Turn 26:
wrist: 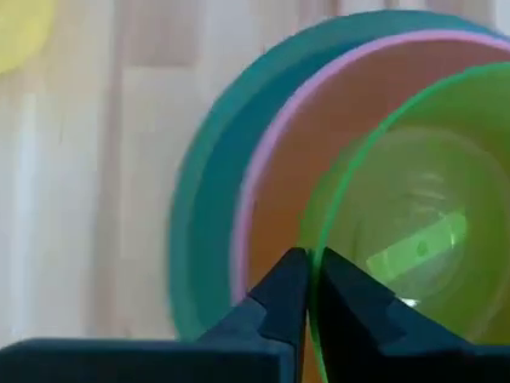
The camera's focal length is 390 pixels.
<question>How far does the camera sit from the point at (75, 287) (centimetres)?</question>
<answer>About 20.4 cm.</answer>
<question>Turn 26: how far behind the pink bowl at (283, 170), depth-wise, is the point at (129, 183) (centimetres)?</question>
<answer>About 8.5 cm.</answer>
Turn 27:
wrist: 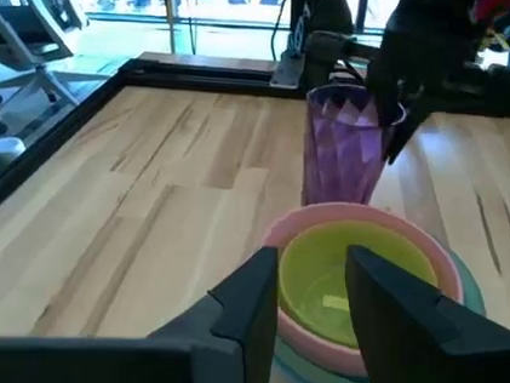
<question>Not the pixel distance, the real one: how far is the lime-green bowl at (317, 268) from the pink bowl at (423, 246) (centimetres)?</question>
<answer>About 8.9 cm.</answer>
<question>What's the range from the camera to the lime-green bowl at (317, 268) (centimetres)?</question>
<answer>About 33.5 cm.</answer>
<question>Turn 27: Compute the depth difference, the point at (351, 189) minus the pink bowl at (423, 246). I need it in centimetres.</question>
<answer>About 5.3 cm.</answer>
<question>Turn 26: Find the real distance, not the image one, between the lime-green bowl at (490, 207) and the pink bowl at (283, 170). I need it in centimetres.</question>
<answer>About 8.2 cm.</answer>
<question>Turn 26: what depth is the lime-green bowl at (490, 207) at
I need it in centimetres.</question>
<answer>About 14.3 cm.</answer>
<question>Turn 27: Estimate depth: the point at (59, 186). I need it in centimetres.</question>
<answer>About 52.5 cm.</answer>
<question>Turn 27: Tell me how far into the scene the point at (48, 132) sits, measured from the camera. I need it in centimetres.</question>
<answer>About 59.5 cm.</answer>
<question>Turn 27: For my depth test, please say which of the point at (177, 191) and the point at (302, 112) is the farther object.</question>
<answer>The point at (302, 112).</answer>
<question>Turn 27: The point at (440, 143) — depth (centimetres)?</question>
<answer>About 59.8 cm.</answer>
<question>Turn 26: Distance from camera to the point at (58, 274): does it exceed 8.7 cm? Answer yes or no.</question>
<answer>Yes.</answer>
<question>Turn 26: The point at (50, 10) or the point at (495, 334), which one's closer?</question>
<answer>The point at (495, 334).</answer>
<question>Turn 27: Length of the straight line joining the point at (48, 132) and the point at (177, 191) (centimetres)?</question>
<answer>About 23.6 cm.</answer>
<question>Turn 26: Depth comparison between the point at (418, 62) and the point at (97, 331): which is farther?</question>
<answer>The point at (97, 331).</answer>
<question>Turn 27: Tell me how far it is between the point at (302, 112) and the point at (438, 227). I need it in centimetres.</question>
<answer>About 32.3 cm.</answer>
